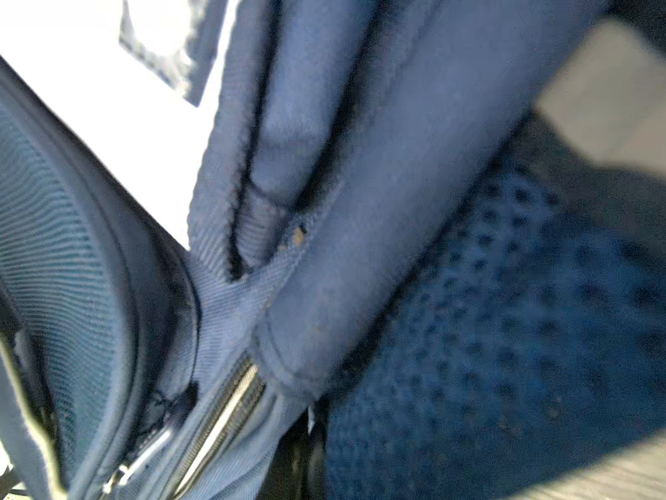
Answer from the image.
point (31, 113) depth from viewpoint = 7.9 cm
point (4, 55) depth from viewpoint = 8.1 cm
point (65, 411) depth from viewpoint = 10.6 cm
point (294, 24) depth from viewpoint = 5.0 cm
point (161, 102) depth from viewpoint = 6.7 cm
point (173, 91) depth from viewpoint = 6.5 cm
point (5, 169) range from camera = 8.7 cm
